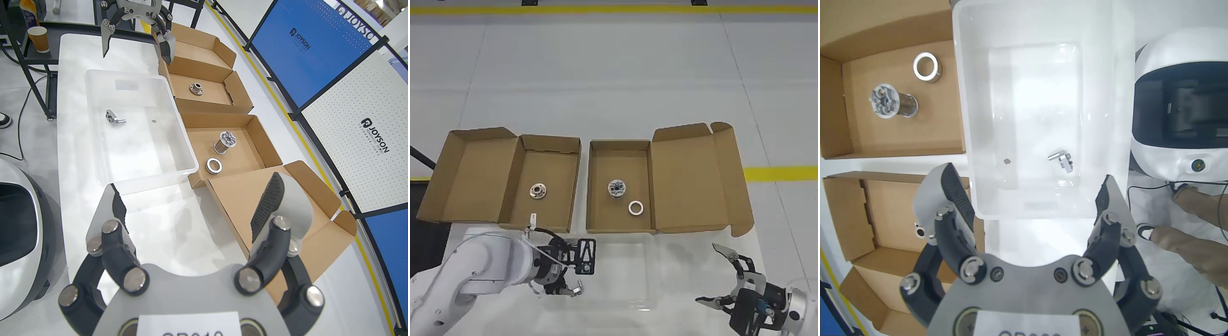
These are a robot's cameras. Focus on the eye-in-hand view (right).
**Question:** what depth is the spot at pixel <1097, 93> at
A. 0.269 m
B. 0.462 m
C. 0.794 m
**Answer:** A

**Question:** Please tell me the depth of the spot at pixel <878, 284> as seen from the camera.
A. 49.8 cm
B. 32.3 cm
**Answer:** B

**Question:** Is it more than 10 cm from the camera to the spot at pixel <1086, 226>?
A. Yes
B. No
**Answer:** A

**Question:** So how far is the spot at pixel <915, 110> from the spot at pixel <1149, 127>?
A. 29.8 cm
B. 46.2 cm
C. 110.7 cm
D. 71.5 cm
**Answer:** D

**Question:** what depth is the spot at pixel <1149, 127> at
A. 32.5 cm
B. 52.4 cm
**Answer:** B

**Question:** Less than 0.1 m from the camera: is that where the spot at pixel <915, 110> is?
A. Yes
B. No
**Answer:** B

